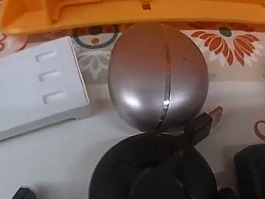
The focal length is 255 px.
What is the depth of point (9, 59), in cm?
13.3
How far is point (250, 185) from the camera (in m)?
0.107
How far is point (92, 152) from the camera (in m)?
0.129
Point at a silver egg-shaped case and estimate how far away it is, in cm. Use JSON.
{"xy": [157, 82], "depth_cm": 11.4}
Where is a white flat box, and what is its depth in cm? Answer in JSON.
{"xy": [22, 97], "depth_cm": 12.4}
